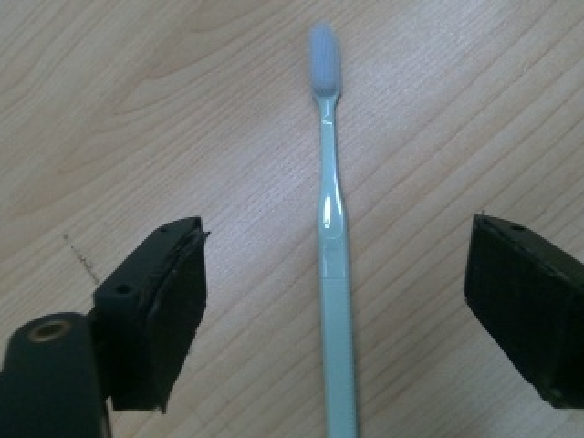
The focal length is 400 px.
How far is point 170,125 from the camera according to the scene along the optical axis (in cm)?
18.2

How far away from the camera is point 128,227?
18.7cm

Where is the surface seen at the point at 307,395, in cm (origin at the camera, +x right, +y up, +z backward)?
(0.7, -7.7, -17.2)

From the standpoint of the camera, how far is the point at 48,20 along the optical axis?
193 millimetres

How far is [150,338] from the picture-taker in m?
0.069

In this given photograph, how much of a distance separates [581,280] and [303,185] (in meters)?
0.116

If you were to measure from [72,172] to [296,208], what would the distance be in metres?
0.112

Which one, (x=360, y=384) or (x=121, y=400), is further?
(x=360, y=384)

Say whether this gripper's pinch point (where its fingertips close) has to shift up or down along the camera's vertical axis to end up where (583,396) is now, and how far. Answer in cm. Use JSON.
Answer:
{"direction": "down", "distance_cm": 2.5}

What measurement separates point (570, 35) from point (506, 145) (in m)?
0.048

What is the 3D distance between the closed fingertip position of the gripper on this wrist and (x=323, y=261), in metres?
0.054

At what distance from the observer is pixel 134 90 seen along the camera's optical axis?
0.609 feet

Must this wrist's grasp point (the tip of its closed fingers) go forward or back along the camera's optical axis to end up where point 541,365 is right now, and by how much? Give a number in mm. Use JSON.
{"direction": "back", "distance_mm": 39}

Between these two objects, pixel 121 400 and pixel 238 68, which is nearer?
pixel 121 400

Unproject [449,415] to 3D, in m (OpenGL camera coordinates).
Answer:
(0.065, -0.080, -0.161)

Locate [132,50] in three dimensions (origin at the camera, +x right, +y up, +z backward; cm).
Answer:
(-7.5, 7.9, -18.6)

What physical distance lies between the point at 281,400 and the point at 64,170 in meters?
0.149

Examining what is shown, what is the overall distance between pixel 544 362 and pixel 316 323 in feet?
0.347

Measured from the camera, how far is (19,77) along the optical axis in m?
0.197

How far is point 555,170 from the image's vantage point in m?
0.153

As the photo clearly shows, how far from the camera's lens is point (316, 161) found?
17.1 centimetres

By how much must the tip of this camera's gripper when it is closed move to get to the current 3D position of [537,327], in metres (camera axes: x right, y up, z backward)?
(0.037, -0.013, 0.038)

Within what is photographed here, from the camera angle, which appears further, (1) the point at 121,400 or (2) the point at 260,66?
(2) the point at 260,66

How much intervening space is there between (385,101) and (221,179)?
0.079 metres

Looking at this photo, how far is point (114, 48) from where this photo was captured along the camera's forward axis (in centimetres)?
18.7
